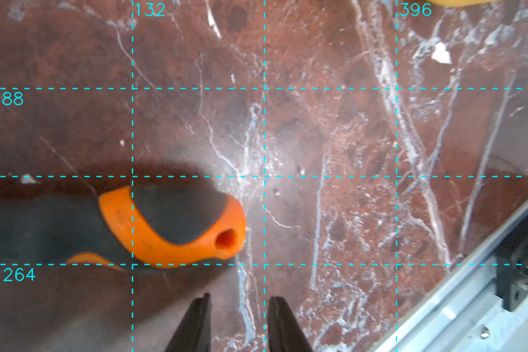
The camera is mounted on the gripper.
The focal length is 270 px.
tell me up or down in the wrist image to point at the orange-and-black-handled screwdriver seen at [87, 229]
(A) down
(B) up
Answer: (B)
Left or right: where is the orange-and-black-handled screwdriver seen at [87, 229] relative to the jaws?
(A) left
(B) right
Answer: (A)
